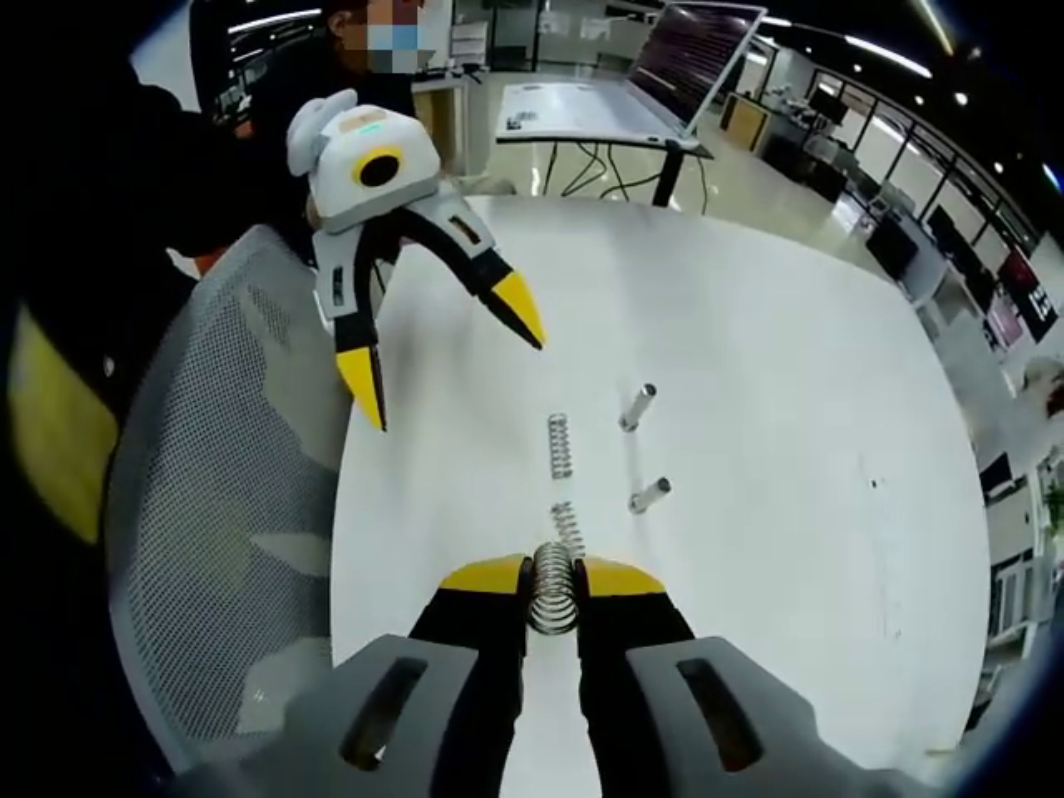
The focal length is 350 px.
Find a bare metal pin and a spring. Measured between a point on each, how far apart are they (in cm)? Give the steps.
Bare metal pin: at (649, 391), depth ≈ 25.5 cm
Spring: at (556, 423), depth ≈ 29.5 cm
Gap across the image ≈ 7.3 cm
Depth gap = 29.5 - 25.5 = 4.0 cm
Distance = √(gap across the image² + depth gap²) = √(7.3² + 4.0²) = 8.3 cm
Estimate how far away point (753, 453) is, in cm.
30.0
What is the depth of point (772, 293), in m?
0.427
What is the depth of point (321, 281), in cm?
17.1
